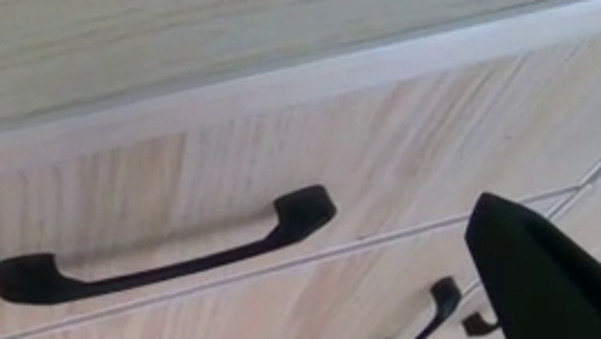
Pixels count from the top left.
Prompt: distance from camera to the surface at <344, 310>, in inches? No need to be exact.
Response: Approx. 16 in

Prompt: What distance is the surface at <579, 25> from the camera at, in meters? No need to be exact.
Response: Approx. 0.25 m

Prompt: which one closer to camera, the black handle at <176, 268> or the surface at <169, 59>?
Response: The surface at <169, 59>

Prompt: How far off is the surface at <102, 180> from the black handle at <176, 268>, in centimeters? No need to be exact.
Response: Approx. 5 cm

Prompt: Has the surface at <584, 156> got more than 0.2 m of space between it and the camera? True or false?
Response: True

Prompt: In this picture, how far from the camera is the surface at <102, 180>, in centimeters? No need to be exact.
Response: Approx. 20 cm

